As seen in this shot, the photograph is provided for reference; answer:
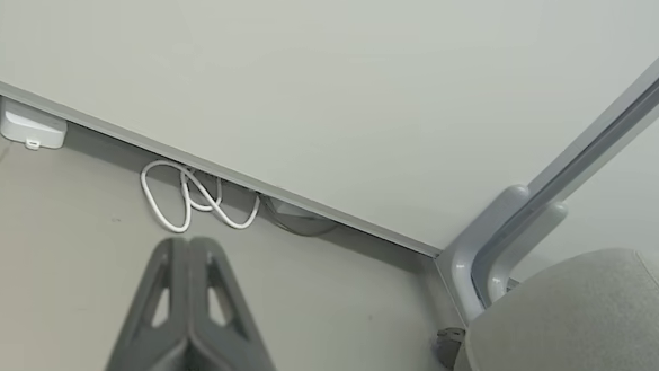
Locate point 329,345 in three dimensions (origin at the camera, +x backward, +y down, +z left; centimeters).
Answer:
(-78.5, 22.5, 0.0)

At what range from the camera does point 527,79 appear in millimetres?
811

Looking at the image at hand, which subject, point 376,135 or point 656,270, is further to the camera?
point 376,135

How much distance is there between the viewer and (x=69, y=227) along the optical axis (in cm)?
67.4

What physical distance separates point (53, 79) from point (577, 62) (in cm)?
69.3

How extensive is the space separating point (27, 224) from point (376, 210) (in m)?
0.532

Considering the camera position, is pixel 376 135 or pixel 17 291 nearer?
pixel 17 291

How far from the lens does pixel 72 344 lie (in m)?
0.555

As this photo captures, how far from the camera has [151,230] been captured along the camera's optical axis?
0.753 m

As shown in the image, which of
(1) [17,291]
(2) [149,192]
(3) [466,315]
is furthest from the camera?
(3) [466,315]

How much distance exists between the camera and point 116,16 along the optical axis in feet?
2.185

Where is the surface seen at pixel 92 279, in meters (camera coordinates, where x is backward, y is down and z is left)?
(-0.635, 0.115, 0.288)

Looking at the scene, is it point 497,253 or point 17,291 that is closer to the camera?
point 17,291

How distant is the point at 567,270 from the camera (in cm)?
69.7

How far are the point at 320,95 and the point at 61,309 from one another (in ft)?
1.441

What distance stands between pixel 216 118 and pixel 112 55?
168 mm

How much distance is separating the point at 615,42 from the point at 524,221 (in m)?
0.301

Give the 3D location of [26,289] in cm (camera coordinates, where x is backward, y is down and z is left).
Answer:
(-57.0, 11.8, 34.2)

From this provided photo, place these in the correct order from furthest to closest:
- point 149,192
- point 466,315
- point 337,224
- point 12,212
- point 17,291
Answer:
point 337,224 → point 466,315 → point 149,192 → point 12,212 → point 17,291

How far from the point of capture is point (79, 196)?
2.377 feet

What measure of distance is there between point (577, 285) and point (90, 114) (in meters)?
0.642

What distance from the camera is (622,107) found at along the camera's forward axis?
0.859 m

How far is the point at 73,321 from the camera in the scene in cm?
57.7
